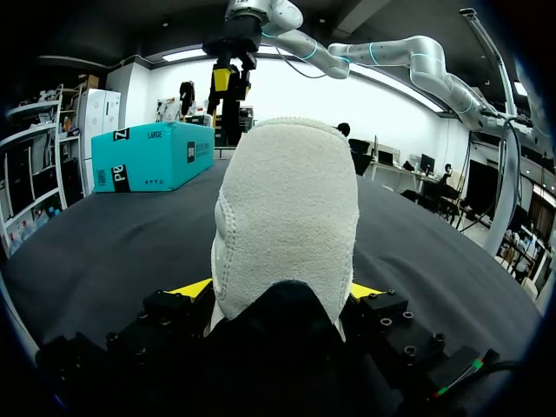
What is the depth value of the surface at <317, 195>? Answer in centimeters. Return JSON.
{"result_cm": 6}
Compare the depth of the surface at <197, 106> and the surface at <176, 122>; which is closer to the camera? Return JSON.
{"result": "surface at <176, 122>"}
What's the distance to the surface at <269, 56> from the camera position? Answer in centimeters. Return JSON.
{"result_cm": 240}
